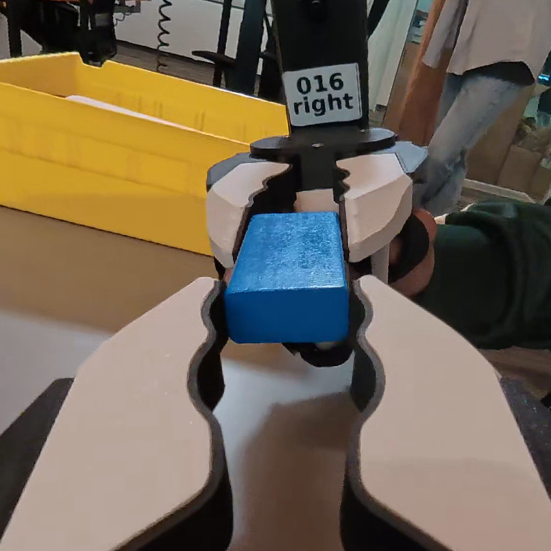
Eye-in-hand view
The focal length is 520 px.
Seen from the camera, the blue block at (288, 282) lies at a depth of 0.127 m.
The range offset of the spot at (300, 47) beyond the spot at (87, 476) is 0.194 m.
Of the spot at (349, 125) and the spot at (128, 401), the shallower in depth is the spot at (128, 401).
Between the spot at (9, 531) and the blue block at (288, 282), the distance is 0.078 m.
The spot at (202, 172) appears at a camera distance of 0.410 m.
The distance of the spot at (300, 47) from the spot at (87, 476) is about 0.243 m.
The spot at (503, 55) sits 1.894 m from the camera.
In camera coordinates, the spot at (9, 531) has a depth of 0.066 m.
